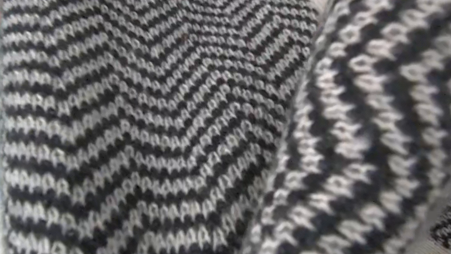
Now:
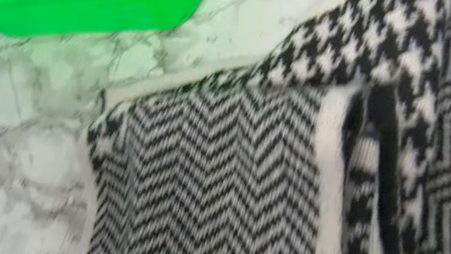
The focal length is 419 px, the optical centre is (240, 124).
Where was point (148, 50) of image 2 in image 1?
hidden
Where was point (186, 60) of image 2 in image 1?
hidden
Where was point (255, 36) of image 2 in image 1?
hidden
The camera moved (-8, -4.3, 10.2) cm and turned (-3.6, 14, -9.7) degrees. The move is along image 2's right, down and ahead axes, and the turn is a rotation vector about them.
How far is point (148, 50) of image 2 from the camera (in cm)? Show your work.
Match in image 1: hidden, so can't triangulate
Depth by eye ≈ 42.2 cm
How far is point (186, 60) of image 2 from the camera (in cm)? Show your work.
Match in image 1: hidden, so can't triangulate
Depth by eye ≈ 39.4 cm
